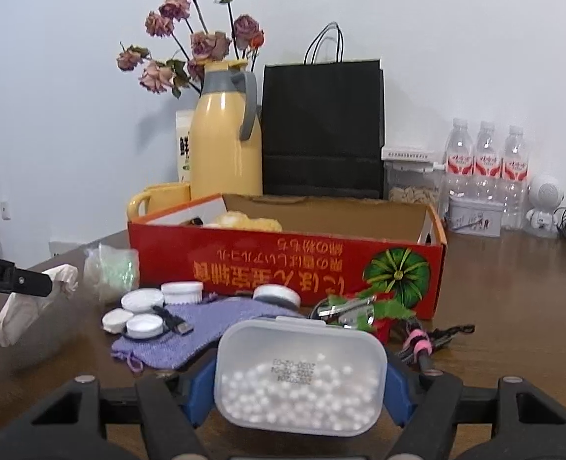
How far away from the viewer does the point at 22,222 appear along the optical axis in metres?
1.32

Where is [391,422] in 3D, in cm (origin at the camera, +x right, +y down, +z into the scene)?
(6.1, 10.8, 18.2)

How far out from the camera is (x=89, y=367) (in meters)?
0.24

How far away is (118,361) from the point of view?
247 millimetres

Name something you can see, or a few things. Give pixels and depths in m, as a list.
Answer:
- purple knitted cloth (200, 323): 0.282 m
- red open cardboard box (289, 263): 0.331 m

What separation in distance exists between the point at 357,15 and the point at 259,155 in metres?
0.42

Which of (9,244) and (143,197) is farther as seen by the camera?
(9,244)

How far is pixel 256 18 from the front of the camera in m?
0.82

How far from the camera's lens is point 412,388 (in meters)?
0.09

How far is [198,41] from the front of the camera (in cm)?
65.2

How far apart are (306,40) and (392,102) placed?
0.822 ft

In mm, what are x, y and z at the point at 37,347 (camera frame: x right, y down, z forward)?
(-215, 95, 256)

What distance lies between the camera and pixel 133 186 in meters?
1.05

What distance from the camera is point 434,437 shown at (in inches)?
2.32

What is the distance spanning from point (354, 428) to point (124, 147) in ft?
3.64

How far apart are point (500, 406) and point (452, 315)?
272 mm

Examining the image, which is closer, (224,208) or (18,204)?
(224,208)

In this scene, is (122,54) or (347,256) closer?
(347,256)
